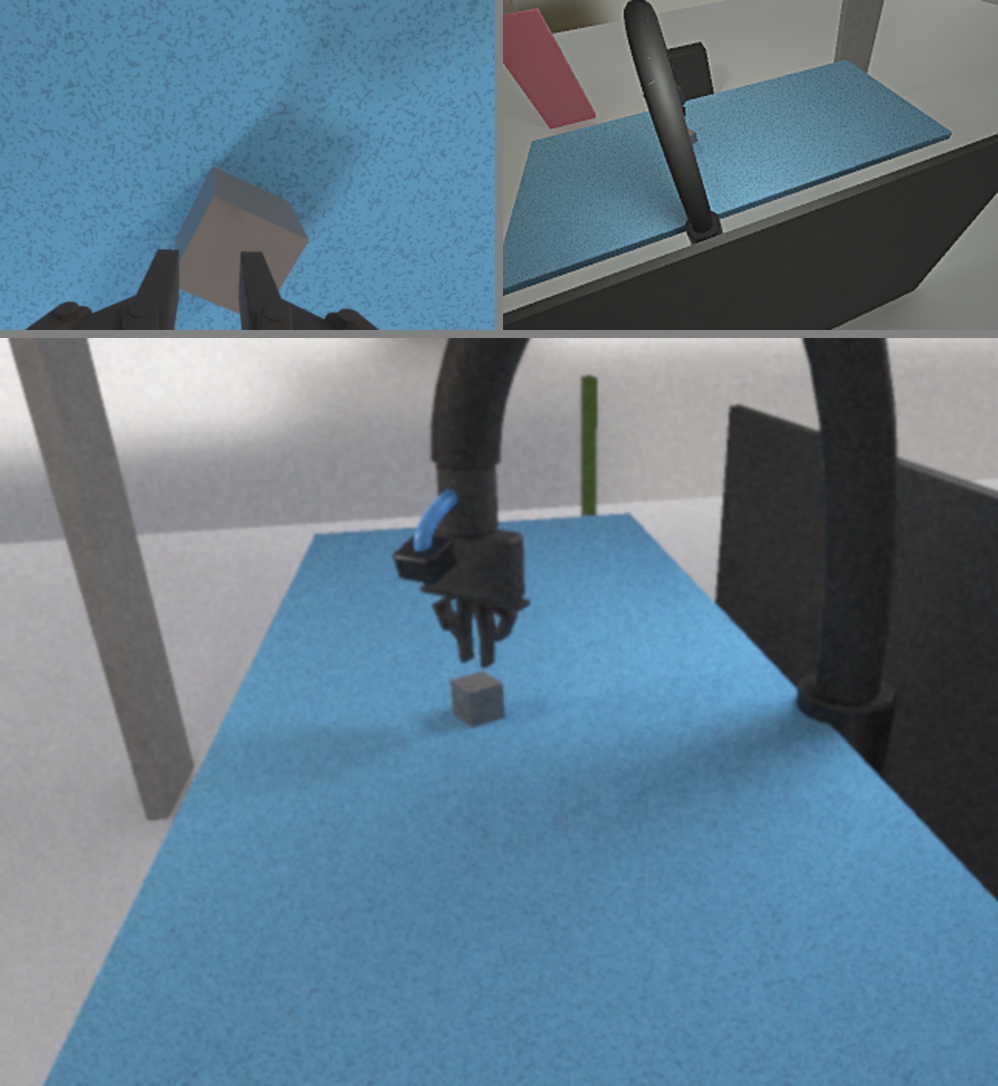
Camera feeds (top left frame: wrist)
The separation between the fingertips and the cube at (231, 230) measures 2.8 centimeters.
